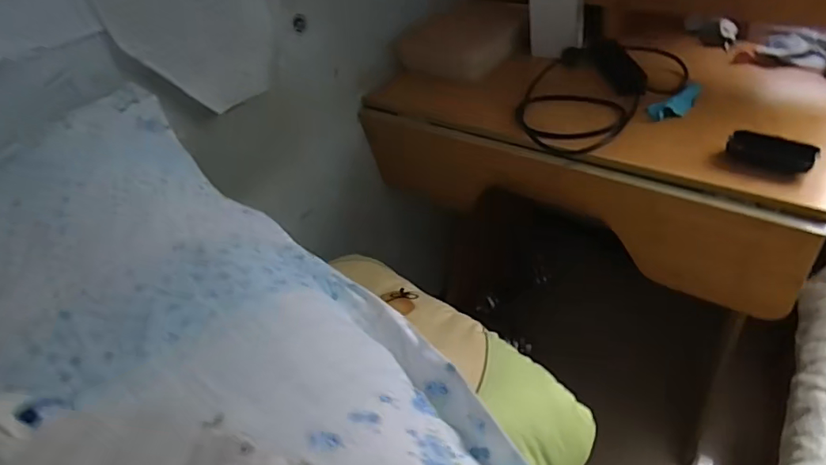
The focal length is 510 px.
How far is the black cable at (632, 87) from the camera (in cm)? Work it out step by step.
Edges: (537, 146), (670, 52)
True size: about 28.9 cm
Apparent size = sqrt((670 - 537)^2 + (146 - 52)^2) = 163 px
Distance from the camera = focal length * true size / apparent size = 510 * 28.9 / 163 = 90.4 cm
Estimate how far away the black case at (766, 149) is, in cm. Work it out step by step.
Edges: (726, 142), (814, 164)
True size: about 12.4 cm
Apparent size = sqrt((814 - 726)^2 + (164 - 142)^2) = 91 px
Distance from the camera = focal length * true size / apparent size = 510 * 12.4 / 91 = 69.5 cm
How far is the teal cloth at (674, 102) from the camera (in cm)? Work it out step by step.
Edges: (649, 116), (701, 87)
True size: about 9.9 cm
Apparent size = sqrt((701 - 649)^2 + (116 - 87)^2) = 60 px
Distance from the camera = focal length * true size / apparent size = 510 * 9.9 / 60 = 84.2 cm
